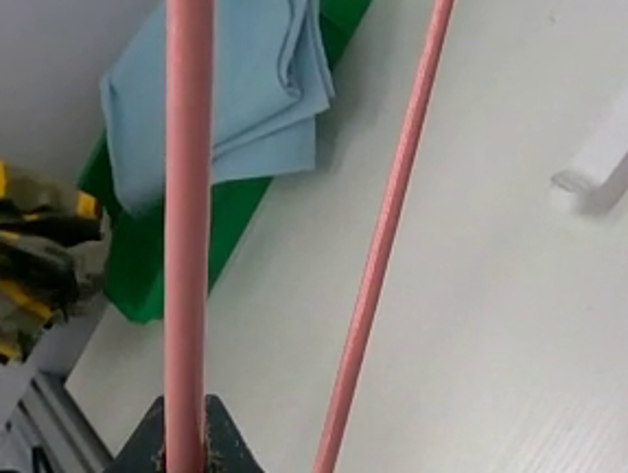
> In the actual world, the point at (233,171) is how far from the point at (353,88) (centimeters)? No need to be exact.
The distance is about 13 cm.
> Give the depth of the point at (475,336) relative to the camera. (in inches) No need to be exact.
It's about 22 in away.
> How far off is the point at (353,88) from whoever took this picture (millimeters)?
Somewhere near 742 mm.
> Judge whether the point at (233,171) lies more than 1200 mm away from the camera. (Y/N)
N
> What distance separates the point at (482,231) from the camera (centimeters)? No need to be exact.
Estimated at 59 cm.
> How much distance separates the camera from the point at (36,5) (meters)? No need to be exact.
0.83 m from the camera.
